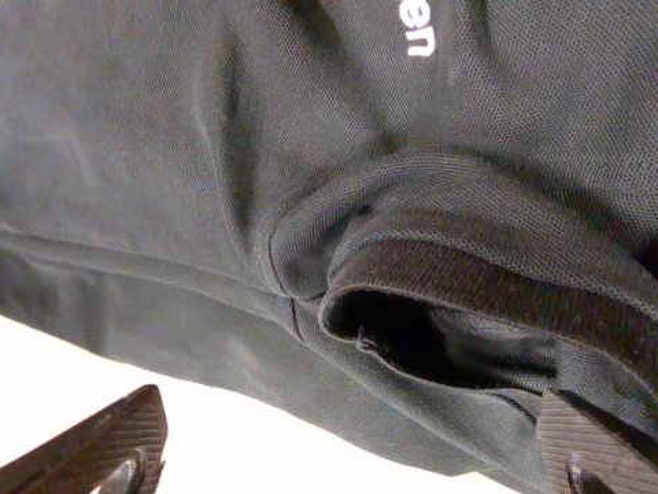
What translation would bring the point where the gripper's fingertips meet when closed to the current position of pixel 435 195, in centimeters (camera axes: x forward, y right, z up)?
(3.4, 2.4, 5.0)

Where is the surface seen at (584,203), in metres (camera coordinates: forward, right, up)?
(0.122, 0.074, 0.012)

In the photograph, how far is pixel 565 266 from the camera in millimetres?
105

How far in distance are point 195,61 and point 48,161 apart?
114 mm

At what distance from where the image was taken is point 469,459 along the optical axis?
18.1 cm

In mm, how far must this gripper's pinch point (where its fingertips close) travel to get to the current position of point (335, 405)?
119

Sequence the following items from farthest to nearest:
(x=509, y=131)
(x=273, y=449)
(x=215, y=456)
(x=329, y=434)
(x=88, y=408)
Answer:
(x=88, y=408)
(x=215, y=456)
(x=273, y=449)
(x=329, y=434)
(x=509, y=131)

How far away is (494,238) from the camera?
113 millimetres

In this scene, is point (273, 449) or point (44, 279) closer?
point (273, 449)

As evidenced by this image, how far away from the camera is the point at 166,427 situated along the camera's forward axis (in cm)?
9.9

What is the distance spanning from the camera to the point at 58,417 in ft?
1.090

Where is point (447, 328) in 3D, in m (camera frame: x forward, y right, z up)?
(0.156, 0.043, -0.029)

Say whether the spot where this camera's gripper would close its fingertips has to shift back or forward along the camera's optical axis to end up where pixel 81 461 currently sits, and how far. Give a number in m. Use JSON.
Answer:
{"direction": "back", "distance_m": 0.026}

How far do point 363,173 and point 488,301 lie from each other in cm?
6.3

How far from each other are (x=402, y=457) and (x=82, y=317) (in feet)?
0.662

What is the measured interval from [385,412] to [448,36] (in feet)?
0.489

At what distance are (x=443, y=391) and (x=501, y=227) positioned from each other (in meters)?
0.076

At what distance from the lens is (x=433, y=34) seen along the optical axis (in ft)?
0.424

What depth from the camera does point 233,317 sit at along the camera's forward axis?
0.710ft

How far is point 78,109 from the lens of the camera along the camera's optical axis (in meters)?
0.209

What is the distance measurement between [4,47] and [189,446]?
232 mm

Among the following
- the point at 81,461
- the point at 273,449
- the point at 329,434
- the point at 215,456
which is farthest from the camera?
the point at 215,456

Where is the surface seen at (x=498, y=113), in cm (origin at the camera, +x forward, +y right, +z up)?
(12.6, 5.0, 3.9)

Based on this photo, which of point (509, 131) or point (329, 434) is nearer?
point (509, 131)

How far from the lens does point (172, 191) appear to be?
19.8cm

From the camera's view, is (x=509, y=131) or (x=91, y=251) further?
(x=91, y=251)

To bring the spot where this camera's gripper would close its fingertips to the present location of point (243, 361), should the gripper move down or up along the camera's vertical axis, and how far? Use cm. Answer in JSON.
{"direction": "down", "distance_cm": 2.2}
